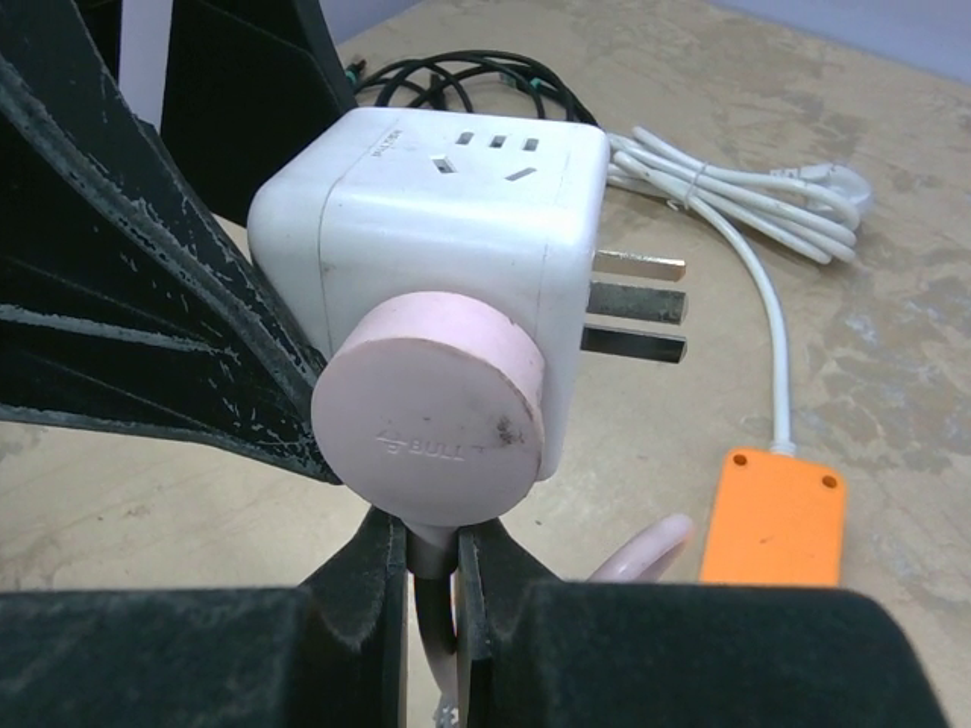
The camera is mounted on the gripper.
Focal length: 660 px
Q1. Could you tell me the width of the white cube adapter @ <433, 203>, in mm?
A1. about 50mm

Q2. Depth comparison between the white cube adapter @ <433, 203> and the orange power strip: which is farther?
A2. the orange power strip

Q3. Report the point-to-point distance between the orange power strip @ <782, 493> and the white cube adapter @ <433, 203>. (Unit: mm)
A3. about 242mm

